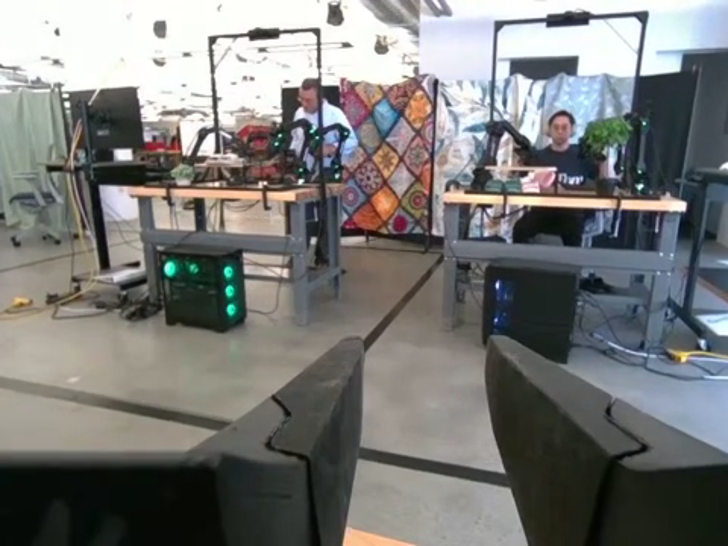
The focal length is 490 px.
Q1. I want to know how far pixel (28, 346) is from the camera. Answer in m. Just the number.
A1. 2.86

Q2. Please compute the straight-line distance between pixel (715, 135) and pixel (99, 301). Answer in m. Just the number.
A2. 4.25

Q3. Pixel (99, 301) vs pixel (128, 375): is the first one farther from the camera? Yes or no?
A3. Yes.

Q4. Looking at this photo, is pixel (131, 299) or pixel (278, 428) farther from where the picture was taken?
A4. pixel (131, 299)

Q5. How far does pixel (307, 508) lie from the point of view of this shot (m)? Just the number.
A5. 0.06

